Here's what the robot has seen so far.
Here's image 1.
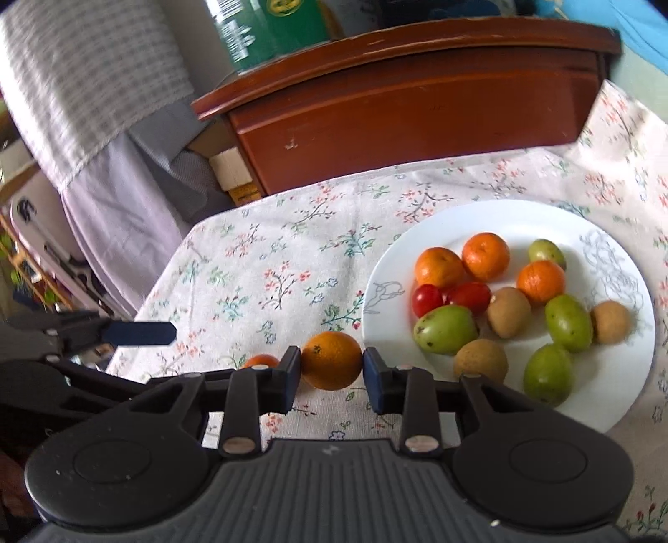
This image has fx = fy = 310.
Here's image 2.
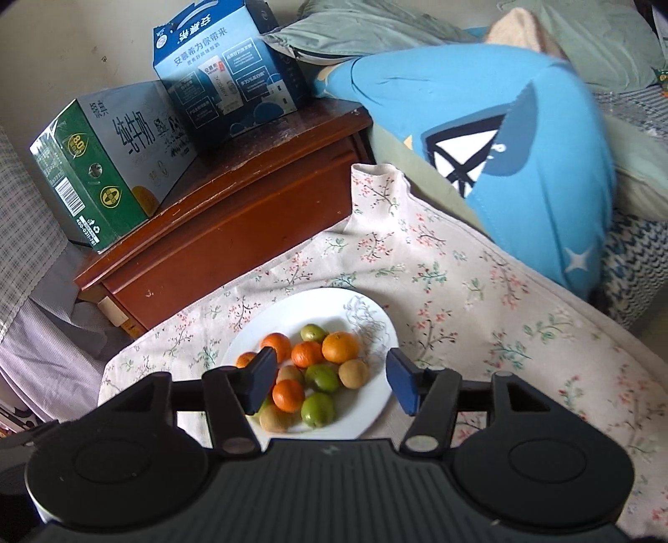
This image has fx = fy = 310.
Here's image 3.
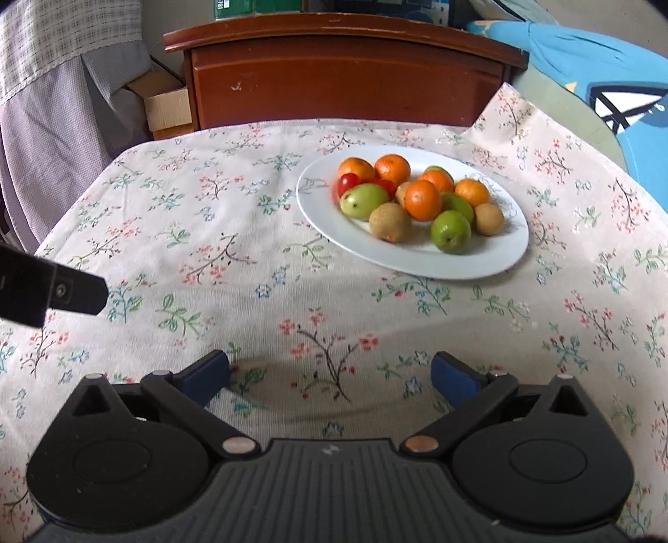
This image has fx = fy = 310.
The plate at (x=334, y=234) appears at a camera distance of 0.210 m.
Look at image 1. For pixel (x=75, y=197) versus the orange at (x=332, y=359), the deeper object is pixel (x=75, y=197).
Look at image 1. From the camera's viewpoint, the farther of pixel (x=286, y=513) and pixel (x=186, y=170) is pixel (x=186, y=170).
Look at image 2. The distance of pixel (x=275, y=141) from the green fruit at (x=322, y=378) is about 0.290 m.
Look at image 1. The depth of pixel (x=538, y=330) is 0.155 m.
